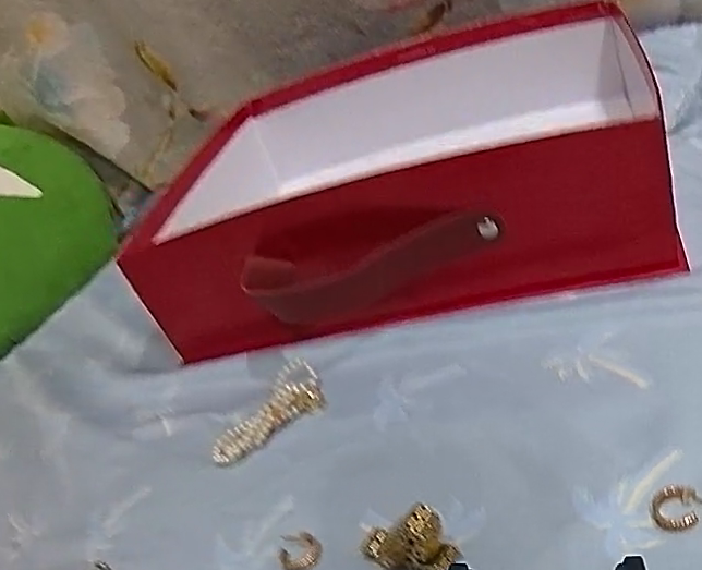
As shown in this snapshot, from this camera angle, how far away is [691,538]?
0.194 m

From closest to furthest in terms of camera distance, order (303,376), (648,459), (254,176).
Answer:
(648,459) < (303,376) < (254,176)

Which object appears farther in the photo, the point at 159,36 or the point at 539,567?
the point at 159,36

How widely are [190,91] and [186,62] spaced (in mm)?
35

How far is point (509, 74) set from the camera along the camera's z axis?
52.9 centimetres

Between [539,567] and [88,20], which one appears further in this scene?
[88,20]

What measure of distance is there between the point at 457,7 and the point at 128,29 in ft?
1.119

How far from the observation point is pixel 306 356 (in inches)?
15.14

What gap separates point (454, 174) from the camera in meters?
0.328

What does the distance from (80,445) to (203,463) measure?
0.131 meters

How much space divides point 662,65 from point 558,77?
93mm

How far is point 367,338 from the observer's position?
1.234 ft

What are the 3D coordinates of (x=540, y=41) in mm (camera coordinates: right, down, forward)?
(138, -199, 506)

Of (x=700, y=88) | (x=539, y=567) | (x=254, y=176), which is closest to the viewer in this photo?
(x=539, y=567)

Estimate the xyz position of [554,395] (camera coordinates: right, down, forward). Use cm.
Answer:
(8.9, 4.8, 28.5)

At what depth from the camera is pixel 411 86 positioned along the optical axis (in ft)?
1.823

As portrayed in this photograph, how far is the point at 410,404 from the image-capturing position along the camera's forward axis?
1.041 feet

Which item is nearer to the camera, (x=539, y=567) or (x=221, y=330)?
(x=539, y=567)

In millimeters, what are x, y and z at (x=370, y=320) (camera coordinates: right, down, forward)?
(11, 20, 389)

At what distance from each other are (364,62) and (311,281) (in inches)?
9.86

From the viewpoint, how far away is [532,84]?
0.529m

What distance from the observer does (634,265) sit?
0.336m

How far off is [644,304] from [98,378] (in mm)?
388
